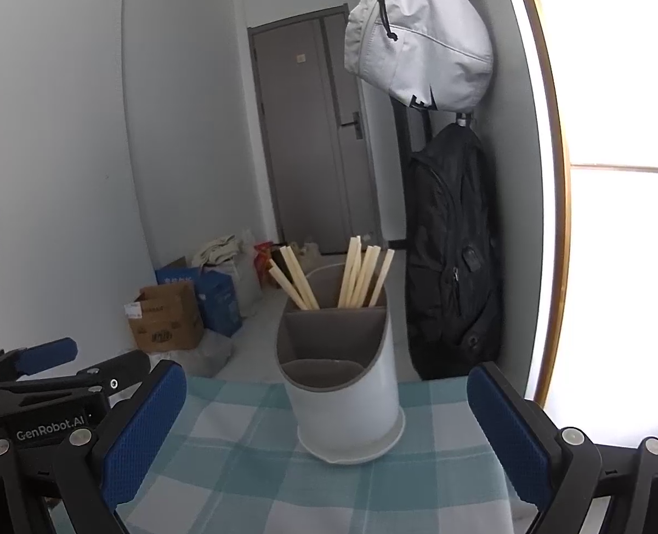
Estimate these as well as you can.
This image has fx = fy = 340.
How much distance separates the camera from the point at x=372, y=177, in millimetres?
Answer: Maybe 2513 millimetres.
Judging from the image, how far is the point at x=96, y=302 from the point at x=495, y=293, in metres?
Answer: Estimated: 1.29 metres.
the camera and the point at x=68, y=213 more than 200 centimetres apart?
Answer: Nope.
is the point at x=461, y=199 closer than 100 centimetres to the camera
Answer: Yep.
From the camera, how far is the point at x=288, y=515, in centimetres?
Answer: Approximately 24 centimetres.
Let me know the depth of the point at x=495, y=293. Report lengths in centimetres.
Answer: About 52 centimetres.
